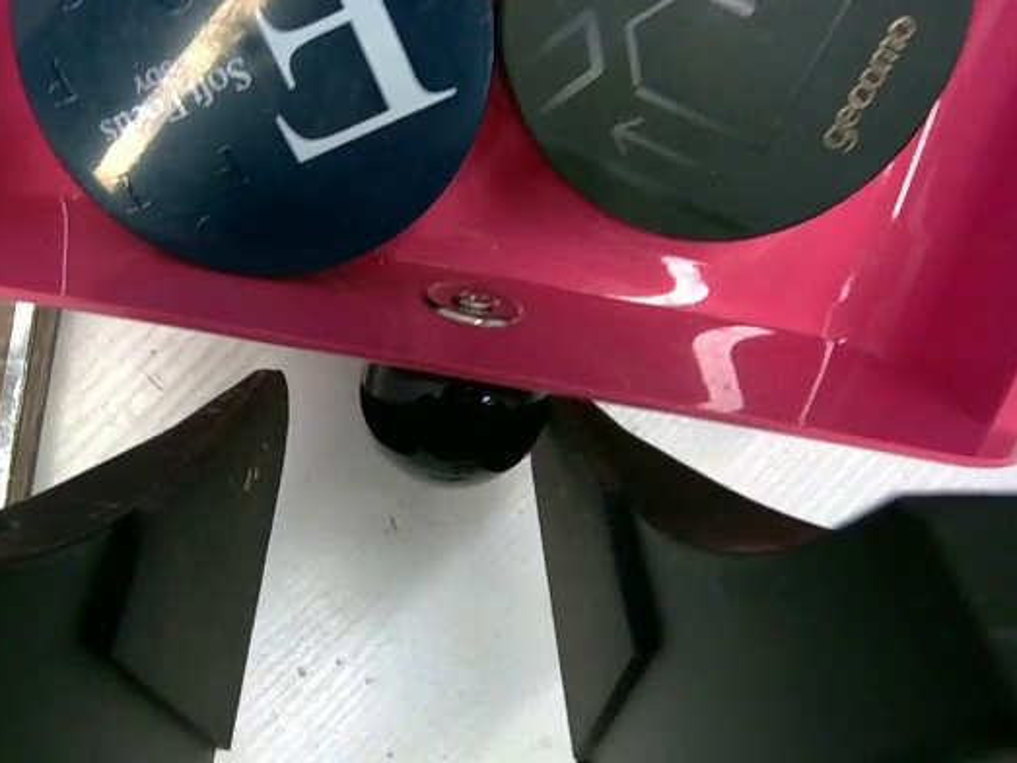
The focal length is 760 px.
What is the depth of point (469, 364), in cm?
10.2
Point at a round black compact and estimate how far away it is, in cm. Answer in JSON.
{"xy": [741, 24], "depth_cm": 9.9}
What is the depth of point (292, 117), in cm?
10.4
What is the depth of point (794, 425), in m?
0.108
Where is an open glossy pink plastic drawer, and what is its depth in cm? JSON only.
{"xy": [389, 296], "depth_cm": 12.0}
